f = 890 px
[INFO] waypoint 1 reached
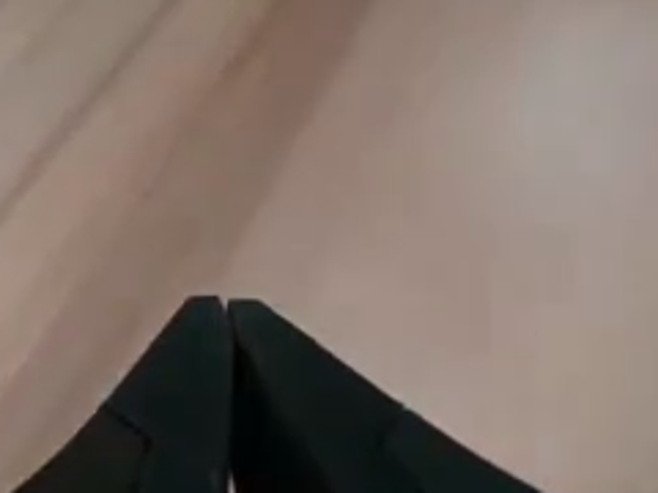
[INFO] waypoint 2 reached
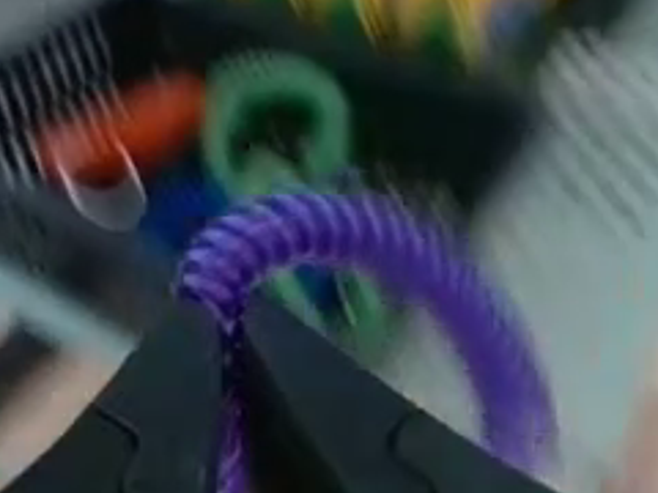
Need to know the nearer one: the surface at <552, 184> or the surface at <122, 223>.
The surface at <122, 223>

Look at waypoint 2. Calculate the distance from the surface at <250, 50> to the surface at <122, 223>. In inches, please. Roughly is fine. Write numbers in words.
Three inches

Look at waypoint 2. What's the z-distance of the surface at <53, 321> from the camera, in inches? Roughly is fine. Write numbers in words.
Ten inches

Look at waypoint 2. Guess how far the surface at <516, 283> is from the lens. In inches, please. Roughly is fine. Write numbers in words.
Eleven inches

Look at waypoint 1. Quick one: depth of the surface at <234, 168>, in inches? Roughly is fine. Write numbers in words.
Eight inches

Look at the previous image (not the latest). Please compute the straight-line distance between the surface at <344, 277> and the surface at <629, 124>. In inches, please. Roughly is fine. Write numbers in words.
Four inches

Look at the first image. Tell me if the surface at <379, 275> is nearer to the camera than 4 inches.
No

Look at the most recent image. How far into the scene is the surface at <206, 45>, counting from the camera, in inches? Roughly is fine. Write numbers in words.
Twelve inches

